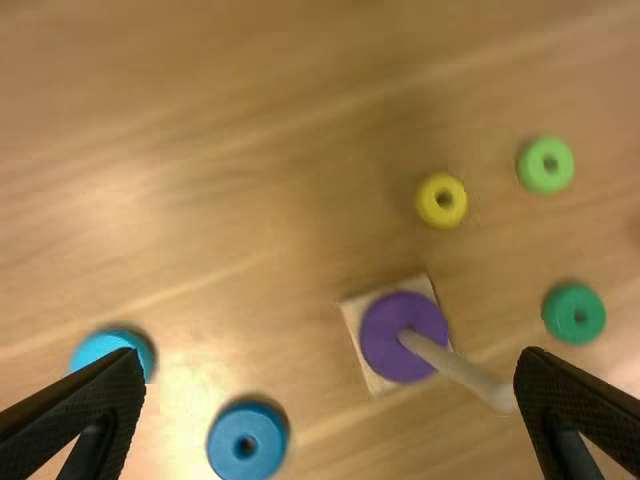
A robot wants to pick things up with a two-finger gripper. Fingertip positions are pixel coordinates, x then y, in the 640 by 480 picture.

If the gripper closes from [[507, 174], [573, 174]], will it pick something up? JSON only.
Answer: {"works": true}

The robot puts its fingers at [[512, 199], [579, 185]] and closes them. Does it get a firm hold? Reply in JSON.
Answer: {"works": false, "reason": "slips"}

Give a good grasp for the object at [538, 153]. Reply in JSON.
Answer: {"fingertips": [[526, 133], [553, 202]]}

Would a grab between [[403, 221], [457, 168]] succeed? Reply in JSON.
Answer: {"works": true}

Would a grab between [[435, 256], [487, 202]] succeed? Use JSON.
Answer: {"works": false, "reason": "slips"}

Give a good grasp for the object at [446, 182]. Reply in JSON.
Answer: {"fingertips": [[422, 169], [451, 237]]}

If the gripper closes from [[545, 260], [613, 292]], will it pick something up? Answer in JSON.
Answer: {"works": false, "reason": "slips"}

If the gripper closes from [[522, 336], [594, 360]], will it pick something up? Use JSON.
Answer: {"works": false, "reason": "slips"}

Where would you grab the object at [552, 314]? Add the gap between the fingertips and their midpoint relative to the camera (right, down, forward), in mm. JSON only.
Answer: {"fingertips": [[565, 353], [572, 274]], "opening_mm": 78, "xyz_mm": [241, 74, 381]}

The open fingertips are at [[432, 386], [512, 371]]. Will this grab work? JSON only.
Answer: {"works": true}

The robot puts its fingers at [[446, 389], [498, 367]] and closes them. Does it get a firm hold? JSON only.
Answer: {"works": true}

